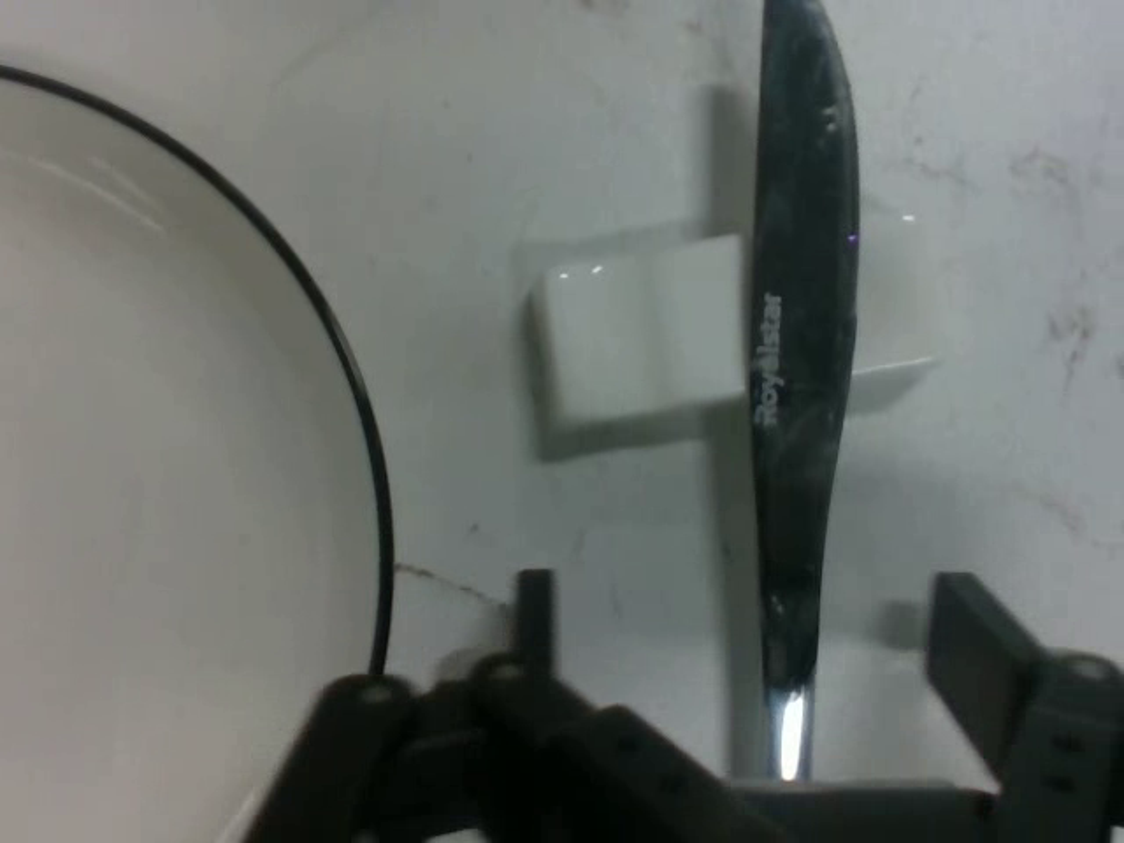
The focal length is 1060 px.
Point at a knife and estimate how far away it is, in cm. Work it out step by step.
Position in the image: (798, 403)
Edge pixels: (749, 387), (847, 391)
Size in pixels = √((847 - 749)² + (391 - 387)²) = 98 px
Actual size ≈ 1.7 cm
Depth = focal length · actual size / size in pixels = 1060 · 1.7 / 98 = 18.4 cm
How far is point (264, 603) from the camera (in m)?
0.202
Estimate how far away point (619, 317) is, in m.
0.195
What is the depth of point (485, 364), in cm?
20.9
